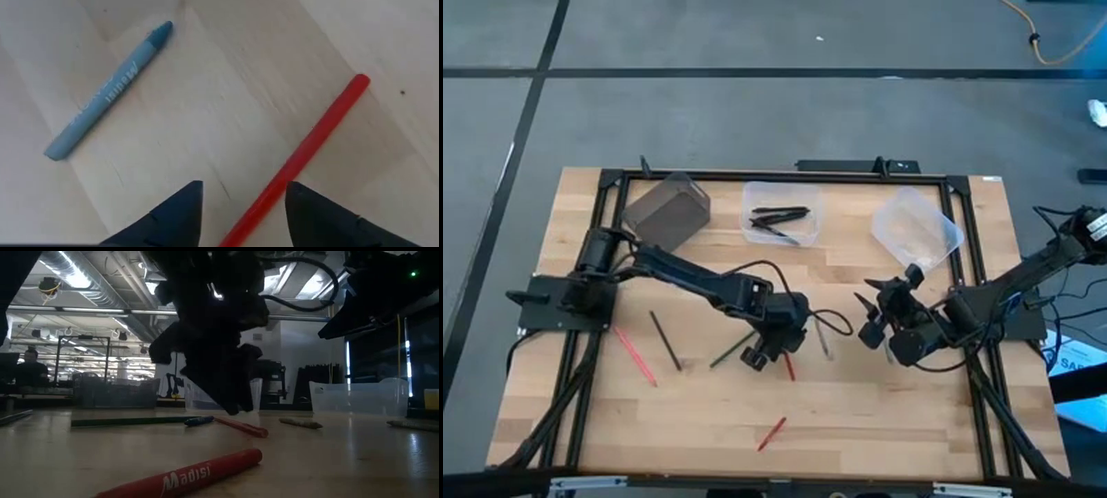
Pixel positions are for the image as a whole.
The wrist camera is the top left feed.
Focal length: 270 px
1. how far forward must the claw go to be level with the plain red pencil at [287, 175]
Answer in centimeters.
1.7 cm
2. how far do the fingers have to go forward to get to the grey-blue crayon at [107, 93]
Answer in centimeters.
3.9 cm
3. What left-right and up-down translation of the end effector aligns it with the grey-blue crayon at [107, 93], leaving depth alone in centimeters?
Left 6.8 cm, then up 3.5 cm
4. distance left right from fingers to the plain red pencil at [287, 175] in centimeters?
Right 2.0 cm
